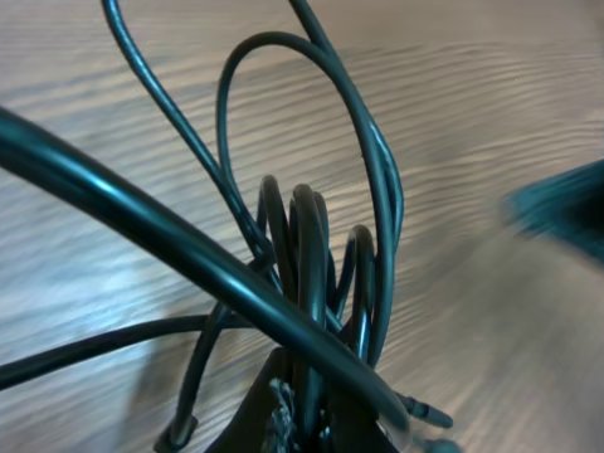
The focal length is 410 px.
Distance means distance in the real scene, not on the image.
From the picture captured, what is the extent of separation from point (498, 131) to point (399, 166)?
16.2 centimetres

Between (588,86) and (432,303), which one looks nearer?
(432,303)

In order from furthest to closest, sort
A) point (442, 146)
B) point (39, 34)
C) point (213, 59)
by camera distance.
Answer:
point (442, 146) → point (213, 59) → point (39, 34)

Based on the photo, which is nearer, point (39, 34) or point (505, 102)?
point (39, 34)

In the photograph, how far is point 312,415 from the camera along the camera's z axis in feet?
0.242

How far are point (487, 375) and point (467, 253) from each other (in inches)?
3.72

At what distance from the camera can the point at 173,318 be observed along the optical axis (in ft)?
0.694

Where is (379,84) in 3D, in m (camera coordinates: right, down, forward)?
(0.068, -0.125, 0.359)

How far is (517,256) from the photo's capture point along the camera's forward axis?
36.0 cm

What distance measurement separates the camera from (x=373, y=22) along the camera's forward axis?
15.36 inches

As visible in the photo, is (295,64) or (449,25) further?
(449,25)

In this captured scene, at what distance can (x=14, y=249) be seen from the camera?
0.632ft

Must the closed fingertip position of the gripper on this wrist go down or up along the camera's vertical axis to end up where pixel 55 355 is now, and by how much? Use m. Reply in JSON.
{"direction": "down", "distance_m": 0.024}

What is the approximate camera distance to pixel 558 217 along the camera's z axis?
7.56 inches

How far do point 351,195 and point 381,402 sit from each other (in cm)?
23.3

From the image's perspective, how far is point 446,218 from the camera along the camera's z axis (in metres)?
0.335

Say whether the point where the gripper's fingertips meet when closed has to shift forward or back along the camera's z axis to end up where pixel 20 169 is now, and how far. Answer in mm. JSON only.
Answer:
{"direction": "back", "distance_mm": 48}

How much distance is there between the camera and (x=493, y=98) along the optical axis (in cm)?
44.0

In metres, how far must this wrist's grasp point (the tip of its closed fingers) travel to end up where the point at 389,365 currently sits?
0.182

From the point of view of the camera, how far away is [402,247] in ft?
0.988

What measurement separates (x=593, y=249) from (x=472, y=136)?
0.754 feet

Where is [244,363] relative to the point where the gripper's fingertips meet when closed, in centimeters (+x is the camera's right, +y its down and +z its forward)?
(-3.2, 3.9, 12.5)

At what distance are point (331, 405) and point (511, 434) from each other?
0.937 ft

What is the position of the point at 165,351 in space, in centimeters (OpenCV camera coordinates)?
(-6.8, 6.2, 20.5)

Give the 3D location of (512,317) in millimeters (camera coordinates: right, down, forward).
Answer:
(172, 75, 328)

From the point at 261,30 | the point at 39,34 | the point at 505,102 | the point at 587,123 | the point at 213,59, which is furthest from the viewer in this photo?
the point at 587,123

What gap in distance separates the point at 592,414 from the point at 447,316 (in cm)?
16.6
